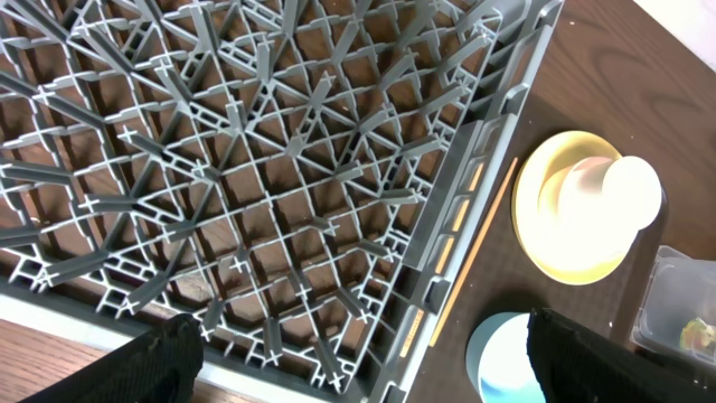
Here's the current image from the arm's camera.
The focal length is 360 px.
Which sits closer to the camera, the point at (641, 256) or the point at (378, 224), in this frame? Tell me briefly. The point at (378, 224), it seems.
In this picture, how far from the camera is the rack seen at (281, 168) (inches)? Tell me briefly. Around 14.2 inches.
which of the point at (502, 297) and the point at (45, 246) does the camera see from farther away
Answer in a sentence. It's the point at (502, 297).
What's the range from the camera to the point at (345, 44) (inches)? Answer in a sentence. That's 13.9 inches.
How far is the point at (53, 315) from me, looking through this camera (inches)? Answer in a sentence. That's 11.6 inches.
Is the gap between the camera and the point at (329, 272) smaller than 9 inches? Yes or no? No
